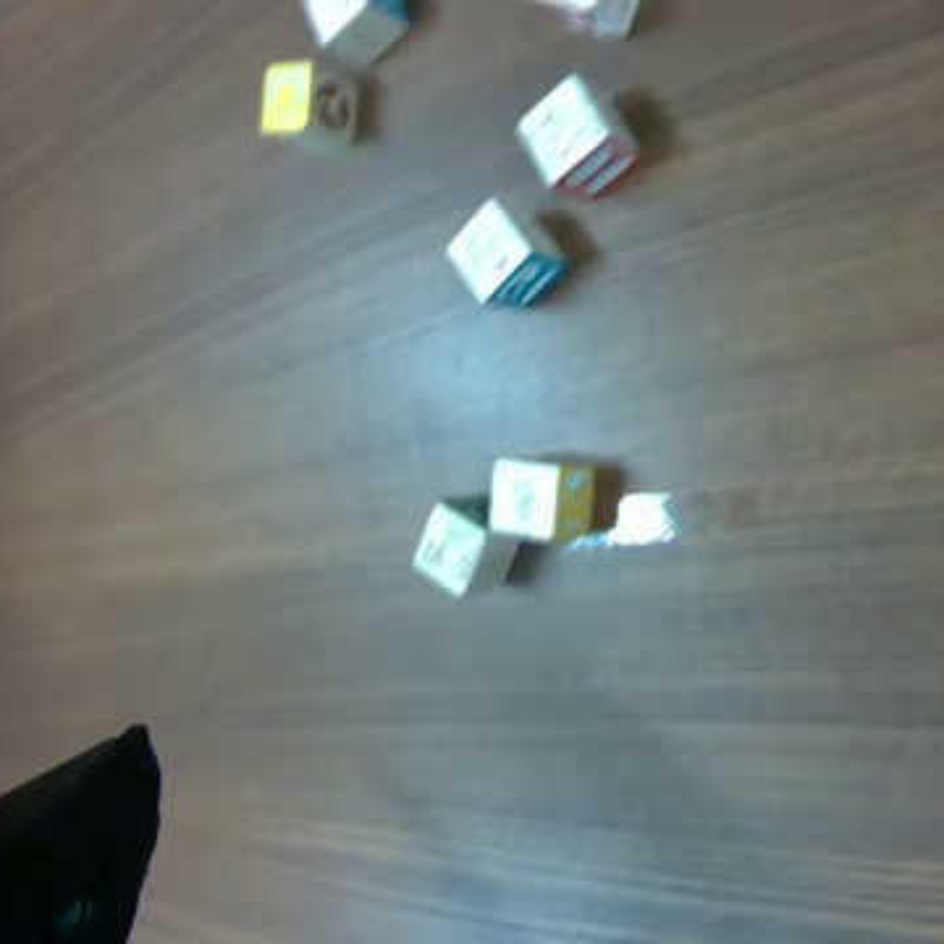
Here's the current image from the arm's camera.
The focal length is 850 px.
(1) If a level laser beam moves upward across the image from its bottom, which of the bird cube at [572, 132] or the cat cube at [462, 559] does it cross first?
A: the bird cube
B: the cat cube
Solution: B: the cat cube
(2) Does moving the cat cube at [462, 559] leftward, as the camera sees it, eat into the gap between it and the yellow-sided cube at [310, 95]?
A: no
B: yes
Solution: B: yes
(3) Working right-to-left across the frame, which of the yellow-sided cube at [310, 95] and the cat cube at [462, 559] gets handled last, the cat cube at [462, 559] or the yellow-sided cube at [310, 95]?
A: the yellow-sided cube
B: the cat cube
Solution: A: the yellow-sided cube
